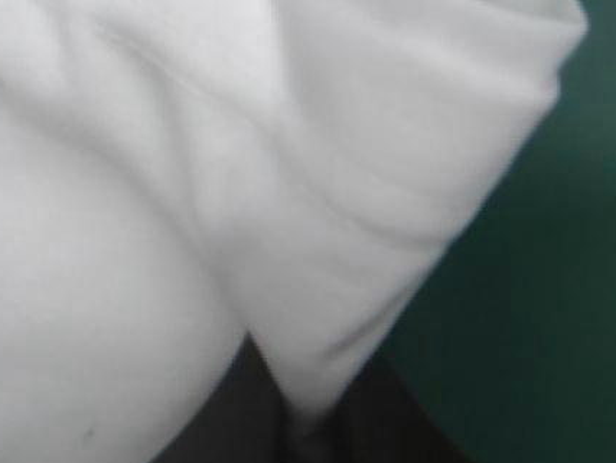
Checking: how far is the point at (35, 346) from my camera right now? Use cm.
13.3 cm
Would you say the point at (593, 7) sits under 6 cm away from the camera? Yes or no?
no
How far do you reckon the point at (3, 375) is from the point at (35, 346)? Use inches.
0.3 in
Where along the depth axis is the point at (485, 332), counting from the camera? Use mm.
172 mm
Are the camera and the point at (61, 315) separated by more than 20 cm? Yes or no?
no
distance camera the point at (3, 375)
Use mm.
134 mm
